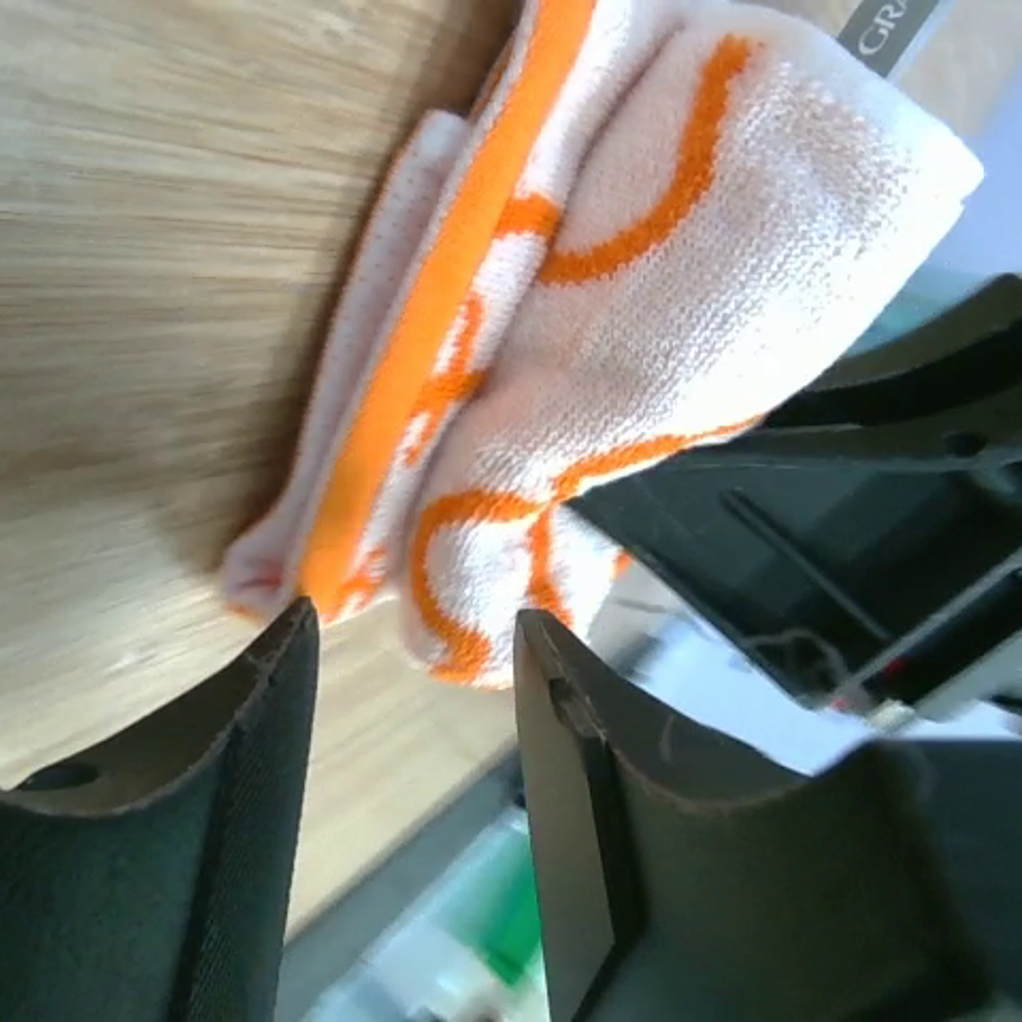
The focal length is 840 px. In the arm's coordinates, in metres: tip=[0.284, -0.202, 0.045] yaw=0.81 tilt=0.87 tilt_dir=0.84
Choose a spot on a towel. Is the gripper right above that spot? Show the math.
Towel: at (739, 190)
Where the gripper would land: (324, 549)
Error right in the picture ~ 0.066 m
Error up in the picture ~ 0.059 m
Picture right, in the arm's axes = (cos(yaw), sin(yaw)) = (cos(0.81), sin(0.81)) = (0.689, 0.724)
Picture up, in the arm's axes = (-sin(yaw), cos(yaw)) = (-0.724, 0.689)
Move = error right * picture right + error up * picture up = 0.066 * (0.689, 0.724) + 0.059 * (-0.724, 0.689) = (0.003, 0.088) m
Goal = tip + move = (0.284, -0.202) + (0.003, 0.088) = (0.287, -0.114) m
Length of the move = sqrt(0.003**2 + 0.088**2) = 0.088 m
Lined up (within 0.02 m)? 0.088 >= 0.02, so no
